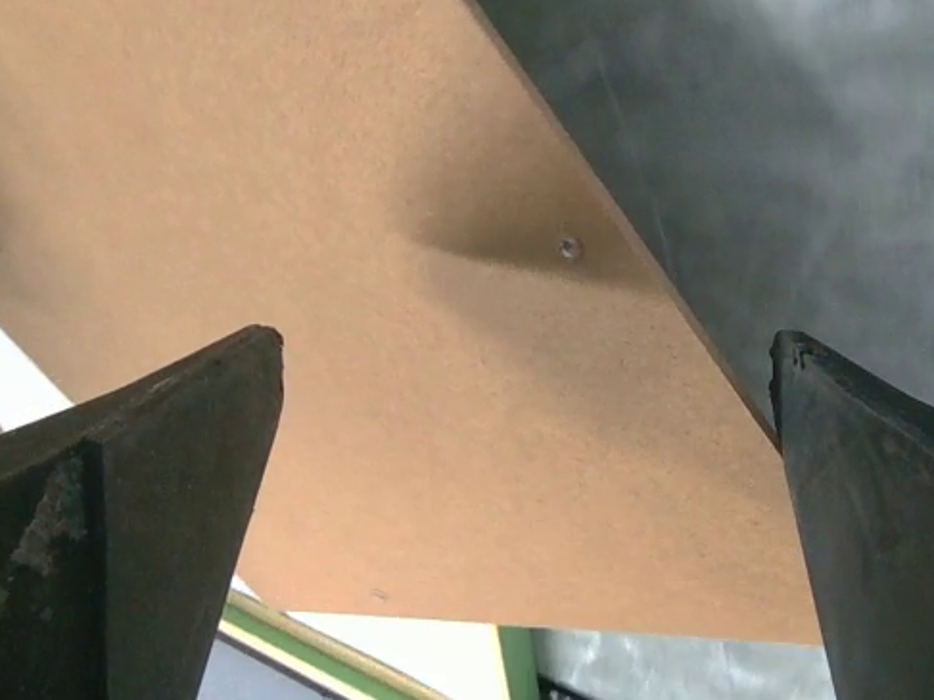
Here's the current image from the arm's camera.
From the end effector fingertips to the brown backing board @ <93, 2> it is 0.120 m.
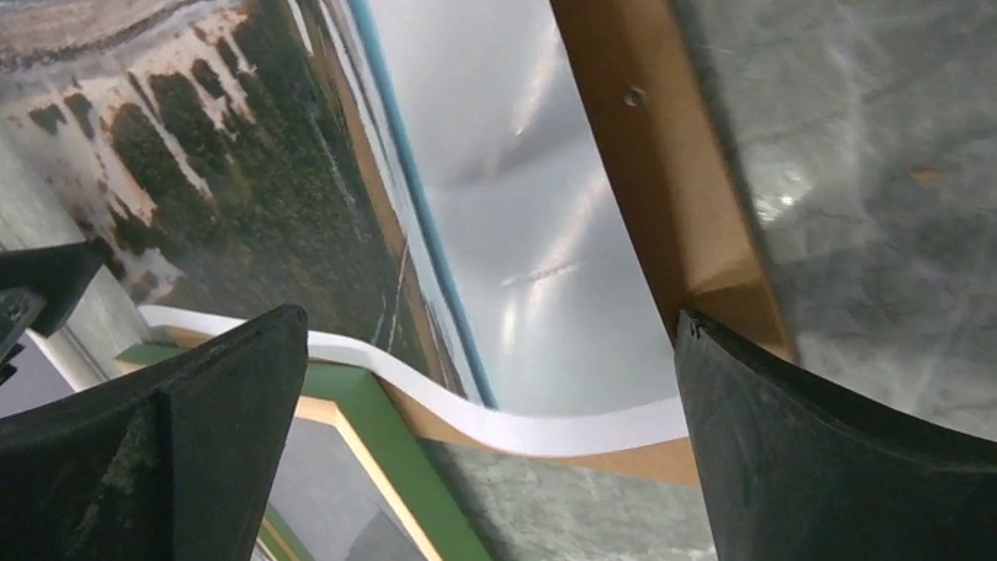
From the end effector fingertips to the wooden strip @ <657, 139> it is 0.056 m.
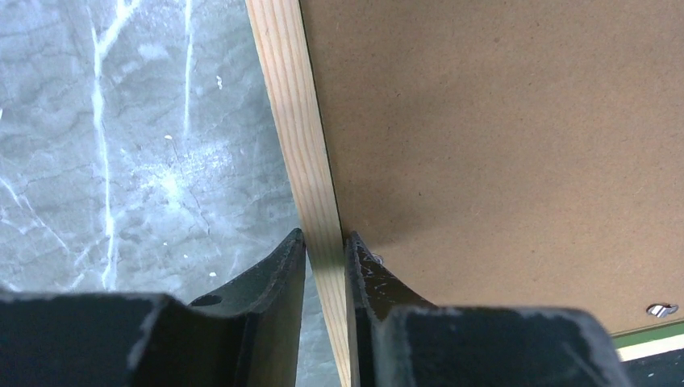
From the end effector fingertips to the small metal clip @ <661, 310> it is 0.222 m.
